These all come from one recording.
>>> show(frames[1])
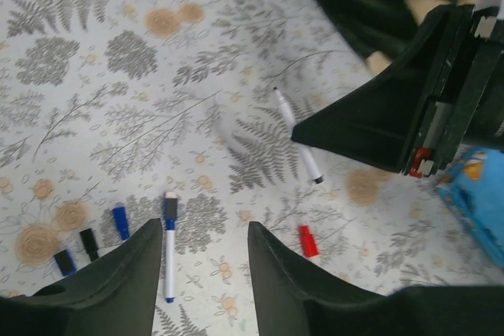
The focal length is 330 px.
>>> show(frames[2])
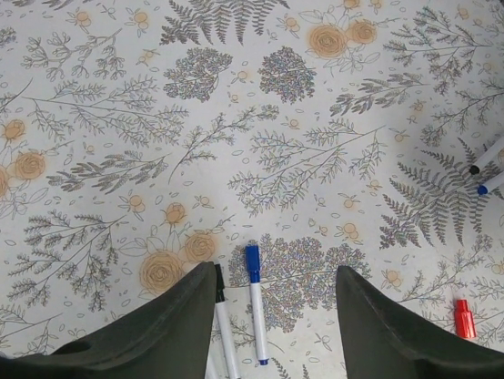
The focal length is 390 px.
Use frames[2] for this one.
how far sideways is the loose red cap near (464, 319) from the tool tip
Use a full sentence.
The lateral move that lines the hand up with the loose red cap near (464, 319) is 16.7 cm right.
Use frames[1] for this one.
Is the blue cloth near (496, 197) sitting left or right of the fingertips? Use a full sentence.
With the gripper as reference, the blue cloth near (496, 197) sits to the right.
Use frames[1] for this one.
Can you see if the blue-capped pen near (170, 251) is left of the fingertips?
Yep
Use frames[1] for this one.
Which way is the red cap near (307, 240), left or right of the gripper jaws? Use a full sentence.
The red cap near (307, 240) is positioned to the gripper's right.
